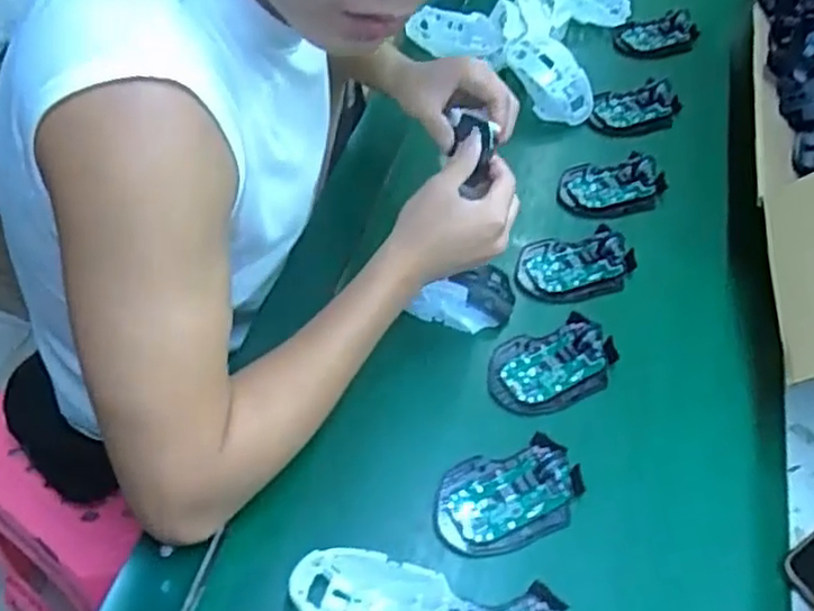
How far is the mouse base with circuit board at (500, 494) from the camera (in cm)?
57.3
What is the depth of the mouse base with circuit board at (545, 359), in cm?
64.8
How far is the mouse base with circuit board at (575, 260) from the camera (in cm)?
72.1
